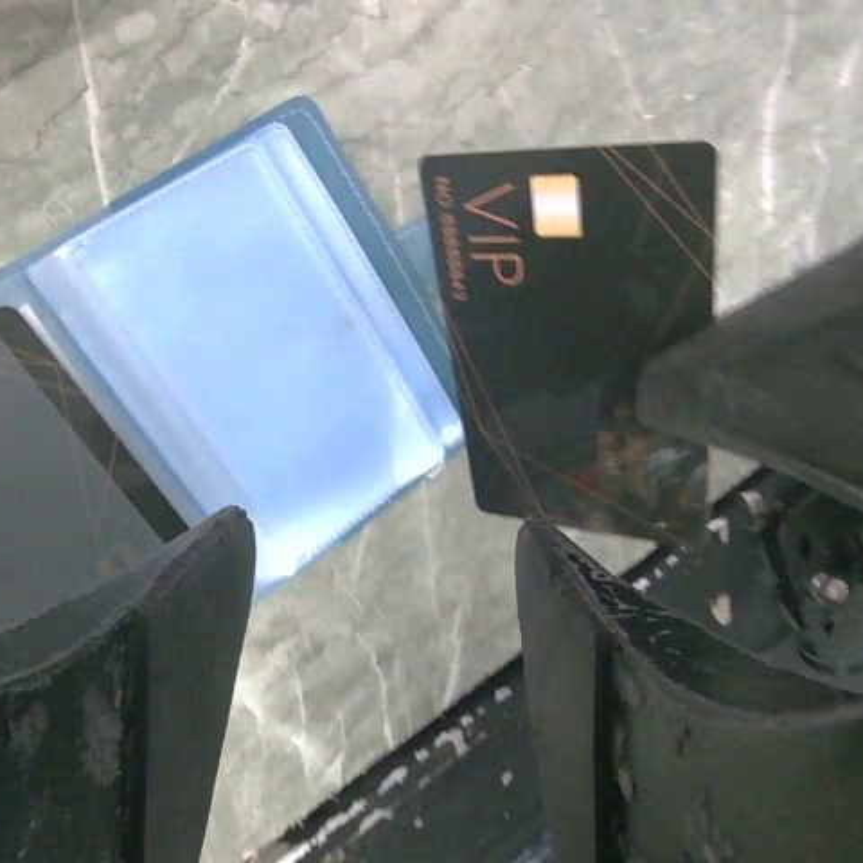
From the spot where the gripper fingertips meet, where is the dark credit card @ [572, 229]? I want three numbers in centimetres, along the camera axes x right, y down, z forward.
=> (3.4, -5.5, -1.0)
